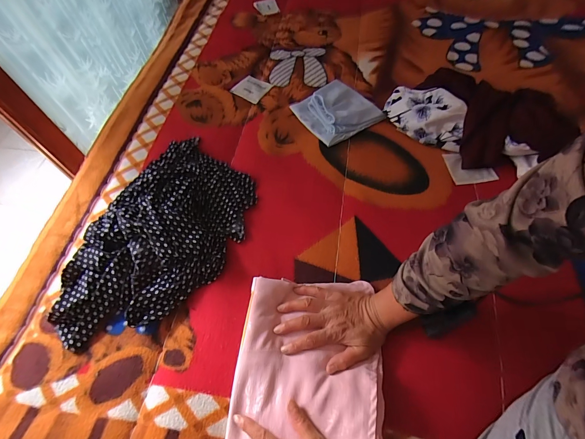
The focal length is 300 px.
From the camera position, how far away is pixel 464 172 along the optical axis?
22.46 inches

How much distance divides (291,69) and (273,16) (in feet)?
0.75

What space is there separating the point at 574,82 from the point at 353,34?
20.19 inches

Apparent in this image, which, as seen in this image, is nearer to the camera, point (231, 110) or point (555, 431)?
point (555, 431)

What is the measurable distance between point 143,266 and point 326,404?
1.086 feet

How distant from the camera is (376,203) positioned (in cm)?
53.7

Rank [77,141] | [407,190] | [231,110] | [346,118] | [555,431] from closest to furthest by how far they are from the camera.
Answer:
[555,431] < [407,190] < [346,118] < [231,110] < [77,141]

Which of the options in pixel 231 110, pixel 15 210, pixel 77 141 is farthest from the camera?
pixel 15 210

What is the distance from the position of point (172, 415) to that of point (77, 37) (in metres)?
0.95

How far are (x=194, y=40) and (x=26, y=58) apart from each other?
1.255ft

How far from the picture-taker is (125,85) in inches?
39.10

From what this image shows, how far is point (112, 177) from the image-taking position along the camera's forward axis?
60.2cm

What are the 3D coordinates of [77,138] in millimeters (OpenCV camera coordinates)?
(-606, -227, 859)

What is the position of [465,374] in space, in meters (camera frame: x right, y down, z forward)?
(0.230, 0.207, 0.405)

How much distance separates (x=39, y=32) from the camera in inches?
28.43

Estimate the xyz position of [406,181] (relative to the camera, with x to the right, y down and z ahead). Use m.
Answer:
(0.208, -0.070, 0.558)

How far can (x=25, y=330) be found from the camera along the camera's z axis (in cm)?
46.8

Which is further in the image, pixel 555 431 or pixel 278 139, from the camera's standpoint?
pixel 278 139

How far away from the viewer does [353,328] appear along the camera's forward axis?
413 millimetres

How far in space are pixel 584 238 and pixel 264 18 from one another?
89.1 cm

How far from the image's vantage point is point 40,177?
4.062 ft

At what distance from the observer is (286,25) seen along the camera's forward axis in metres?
0.83

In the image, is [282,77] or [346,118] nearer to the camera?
[346,118]
